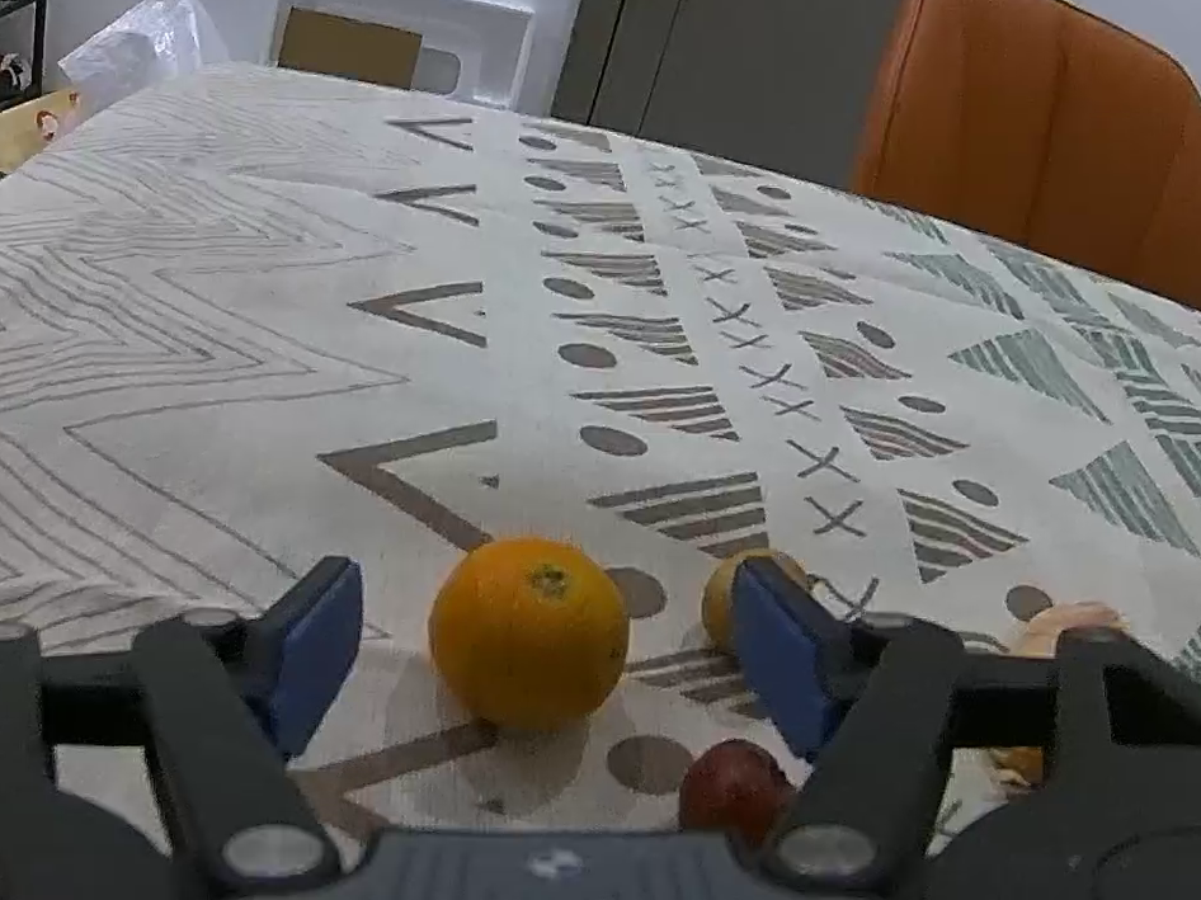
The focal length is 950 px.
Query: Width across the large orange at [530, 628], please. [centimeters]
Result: The real width of the large orange at [530, 628] is roughly 3.8 centimeters.
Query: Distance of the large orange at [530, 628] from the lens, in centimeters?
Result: The z-distance from the camera to the large orange at [530, 628] is 16.6 centimeters.
